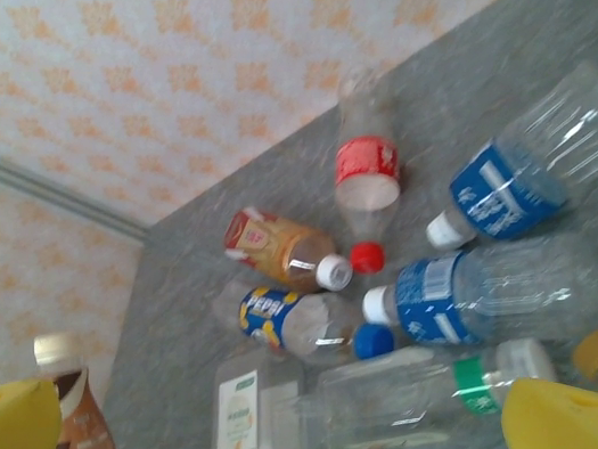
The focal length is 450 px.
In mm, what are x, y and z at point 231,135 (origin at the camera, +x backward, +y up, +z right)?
(-699, 140, -106)

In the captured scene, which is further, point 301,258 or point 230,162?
point 230,162

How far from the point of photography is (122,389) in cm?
72.6

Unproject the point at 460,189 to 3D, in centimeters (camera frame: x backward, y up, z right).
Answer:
(-33.0, 2.5, 11.8)

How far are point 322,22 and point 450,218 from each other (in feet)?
0.979

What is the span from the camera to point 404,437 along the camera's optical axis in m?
0.299

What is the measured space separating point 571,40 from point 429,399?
31.8cm

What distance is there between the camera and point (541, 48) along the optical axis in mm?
402

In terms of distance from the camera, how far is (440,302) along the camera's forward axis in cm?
30.0

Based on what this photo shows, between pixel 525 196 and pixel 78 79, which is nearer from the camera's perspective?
pixel 525 196

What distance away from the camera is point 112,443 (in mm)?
328

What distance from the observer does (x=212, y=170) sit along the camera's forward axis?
0.776 metres

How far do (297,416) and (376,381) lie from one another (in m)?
0.076

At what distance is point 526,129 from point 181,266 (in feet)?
1.917

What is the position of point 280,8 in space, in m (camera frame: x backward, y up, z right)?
(-0.509, 0.246, -0.021)

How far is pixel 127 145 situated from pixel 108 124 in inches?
1.99

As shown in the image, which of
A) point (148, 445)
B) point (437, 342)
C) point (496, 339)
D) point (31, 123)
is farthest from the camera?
point (31, 123)

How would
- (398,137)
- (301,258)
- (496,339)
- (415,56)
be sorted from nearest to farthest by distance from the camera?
1. (496,339)
2. (301,258)
3. (398,137)
4. (415,56)

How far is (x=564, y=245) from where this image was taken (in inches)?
10.60

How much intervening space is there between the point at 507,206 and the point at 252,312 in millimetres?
257

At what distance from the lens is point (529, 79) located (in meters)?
0.399

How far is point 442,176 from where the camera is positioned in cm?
42.3

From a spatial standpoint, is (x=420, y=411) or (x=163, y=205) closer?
(x=420, y=411)
